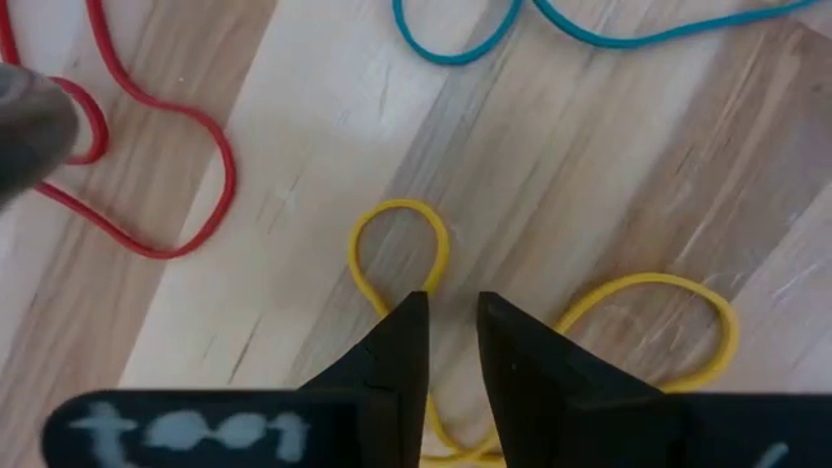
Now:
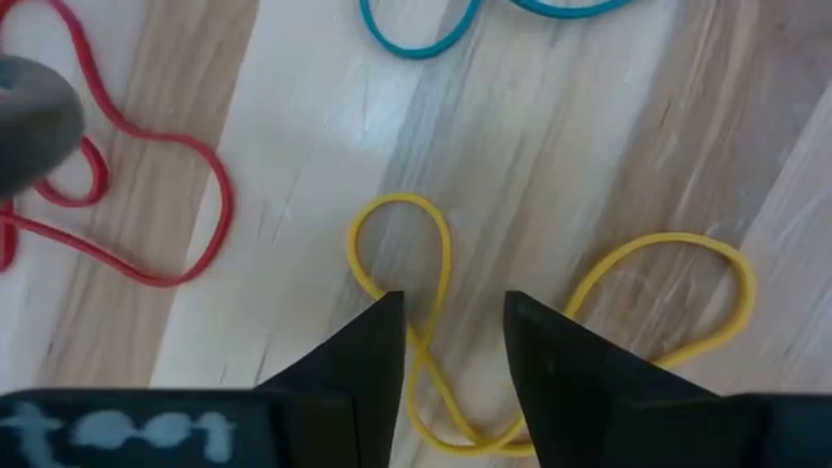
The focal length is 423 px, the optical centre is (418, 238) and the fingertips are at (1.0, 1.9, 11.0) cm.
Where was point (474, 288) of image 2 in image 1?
[466, 302]
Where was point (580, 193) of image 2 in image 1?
[586, 223]
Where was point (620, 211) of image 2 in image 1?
[624, 247]
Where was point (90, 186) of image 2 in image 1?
[89, 145]
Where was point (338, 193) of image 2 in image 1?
[344, 189]
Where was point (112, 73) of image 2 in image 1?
[123, 32]
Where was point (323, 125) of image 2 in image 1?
[336, 119]
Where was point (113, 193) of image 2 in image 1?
[112, 155]
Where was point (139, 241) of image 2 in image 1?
[135, 208]
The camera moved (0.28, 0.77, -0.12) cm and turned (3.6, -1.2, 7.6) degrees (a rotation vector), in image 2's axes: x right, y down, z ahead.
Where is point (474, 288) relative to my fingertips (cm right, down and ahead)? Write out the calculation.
Match in image 1: (466, 302)
Lens distortion: small
Corrected for the turn = (466, 302) rotated by (-3.6, 1.2, -7.6) degrees = (485, 322)
Disparity in y = 322 - 288 = 34 px
Pixels from centre = 322 - 238 = 84 px
Depth = (focal length × move down - pixels from centre × move ahead) / disparity = (423 × 0.77 - 84 × (-0.12)) / 34 = (325.71 - (-10.08)) / 34 = 335.79 / 34 = 9.9 cm
Right of the camera = (x - centre x) × depth / focal length = (474 - 418) × 9.9 / 423 = 1.3 cm
Down from the camera = (y - centre y) × depth / focal length = (288 - 238) × 9.9 / 423 = 1.2 cm
From the fingertips = (right, down, depth) - fingertips = (1.3, 1.2, 9.9) - (1.0, 1.9, 11.0) = (0.3, -0.7, -1.1) cm
If I closed now, would that point be between the fingertips? maybe
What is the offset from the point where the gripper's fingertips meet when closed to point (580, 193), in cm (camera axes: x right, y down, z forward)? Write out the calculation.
Match in image 1: (586, 223)
Lens distortion: small
Corrected for the turn = (586, 223) rotated by (-3.6, 1.2, -7.6) degrees = (594, 227)
Disparity in y = 227 - 193 = 34 px
Pixels from centre = 227 - 238 = -11 px
Depth = (focal length × move down - pixels from centre × move ahead) / disparity = (423 × 0.77 - (-11) × (-0.12)) / 34 = (325.71 - 1.32) / 34 = 324.39 / 34 = 9.5 cm
Right of the camera = (x - centre x) × depth / focal length = (580 - 418) × 9.5 / 423 = 3.6 cm
Down from the camera = (y - centre y) × depth / focal length = (193 - 238) × 9.5 / 423 = -1.0 cm
From the fingertips = (right, down, depth) - fingertips = (3.6, -1.0, 9.5) - (1.0, 1.9, 11.0) = (2.6, -2.9, -1.5) cm
If I closed now, would that point be between the fingertips? no
